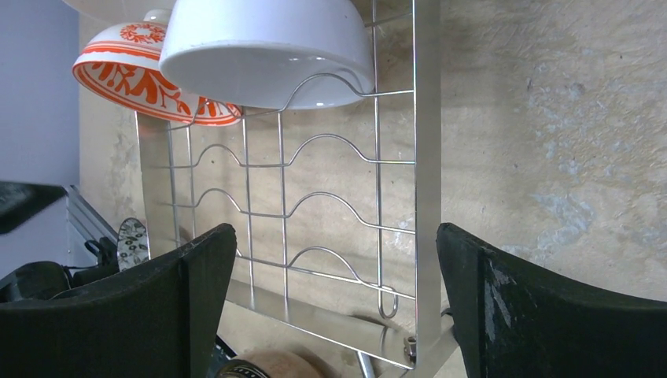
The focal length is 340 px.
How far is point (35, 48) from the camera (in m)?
0.578
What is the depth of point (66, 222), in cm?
72.4
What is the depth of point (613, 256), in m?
0.174
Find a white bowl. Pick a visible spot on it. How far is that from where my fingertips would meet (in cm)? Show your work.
Where the fingertips would meet: at (336, 229), depth ≈ 15.0 cm
White bowl: at (246, 46), depth ≈ 15.1 cm
Ahead = object depth - fingertip depth = 15.1 - 15.0 = 0.1 cm
Right of the fingertips ≈ -4.0 cm
Down from the fingertips ≈ -8.1 cm
Straight-line distance = √(ahead² + right² + down²) = √(0.1² + (-4.0)² + (-8.1)²) = 9.0 cm
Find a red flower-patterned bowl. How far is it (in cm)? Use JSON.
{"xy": [114, 68], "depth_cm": 26.5}
